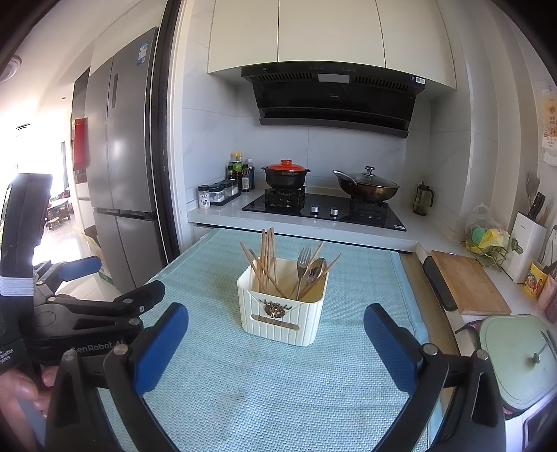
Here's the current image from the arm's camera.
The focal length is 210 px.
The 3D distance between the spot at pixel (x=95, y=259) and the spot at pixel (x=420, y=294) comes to 28.8 in.
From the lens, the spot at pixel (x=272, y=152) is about 51.0 in away.
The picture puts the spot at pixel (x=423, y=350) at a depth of 2.7 in.
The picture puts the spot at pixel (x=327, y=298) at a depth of 20.9 in.
